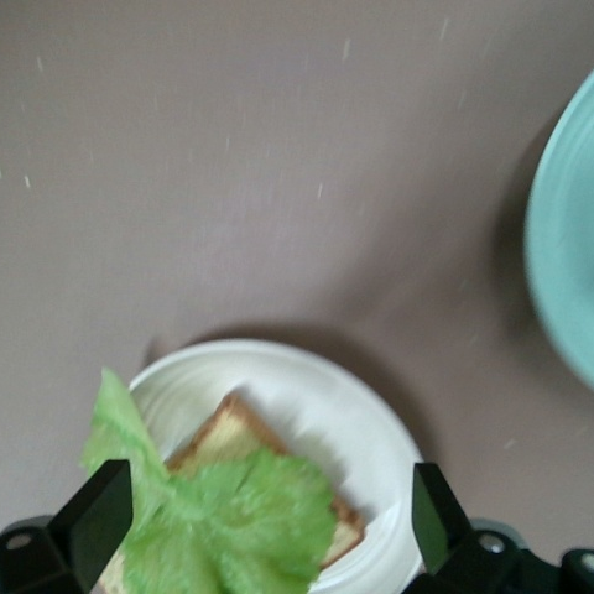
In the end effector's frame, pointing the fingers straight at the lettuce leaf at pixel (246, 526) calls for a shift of 2.3 cm to the left and 7.7 cm down.
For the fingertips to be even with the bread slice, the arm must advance 10.4 cm.
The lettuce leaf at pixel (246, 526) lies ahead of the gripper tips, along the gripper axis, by 9.1 cm.
